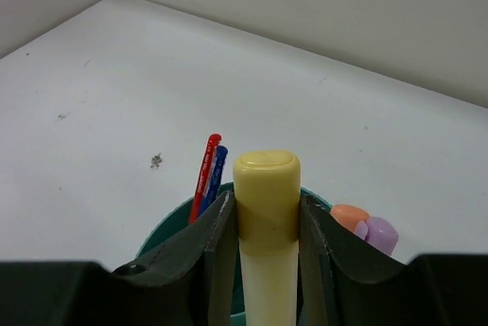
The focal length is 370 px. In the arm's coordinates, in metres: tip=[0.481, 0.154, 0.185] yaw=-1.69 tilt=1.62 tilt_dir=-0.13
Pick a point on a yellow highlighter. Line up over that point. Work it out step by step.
Yellow highlighter: pixel (265, 174)
Where the gripper would land: (267, 201)
Offset right in the image ≈ 0.003 m
Offset up in the image ≈ -0.007 m, ignoring height (the point only appears above the landing spot because of the viewpoint)
Image right, in the arm's axes = (cos(yaw), sin(yaw)) = (cos(-1.69), sin(-1.69)) = (-0.119, -0.993)
Image up, in the arm's axes = (-sin(yaw), cos(yaw)) = (0.993, -0.119)
Move = offset right × image right + offset up × image up = 0.003 × (-0.119, -0.993) + (-0.007) × (0.993, -0.119) = (-0.007, -0.002) m
Goal = tip + move = (0.481, 0.154) + (-0.007, -0.002) = (0.474, 0.152) m
Distance to move = √((-0.007)² + (-0.002)²) = 0.007 m
Lined up before the move (within 0.02 m)? 0.007 < 0.02, so yes
